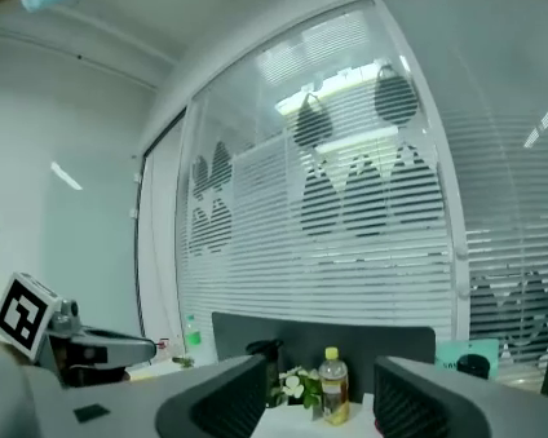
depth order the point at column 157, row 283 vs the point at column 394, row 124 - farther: The point at column 157, row 283.
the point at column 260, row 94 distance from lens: 0.885 metres.
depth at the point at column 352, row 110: 0.589 metres.
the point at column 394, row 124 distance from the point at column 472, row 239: 0.390 metres.
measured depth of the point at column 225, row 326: 0.679 metres.
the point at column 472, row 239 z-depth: 0.298 metres.
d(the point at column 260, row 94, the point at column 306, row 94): 0.266 metres.
